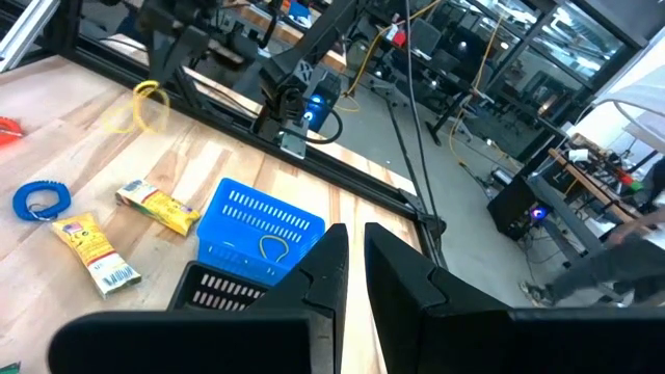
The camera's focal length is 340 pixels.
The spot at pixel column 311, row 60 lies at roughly 0.58 m from the camera.
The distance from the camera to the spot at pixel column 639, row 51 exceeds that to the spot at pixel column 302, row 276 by 3.56 m.
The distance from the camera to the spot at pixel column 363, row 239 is 0.60 m.
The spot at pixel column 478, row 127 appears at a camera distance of 4.40 m.
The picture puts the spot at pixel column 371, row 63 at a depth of 4.22 m.
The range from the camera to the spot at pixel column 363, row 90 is 4.41 m.
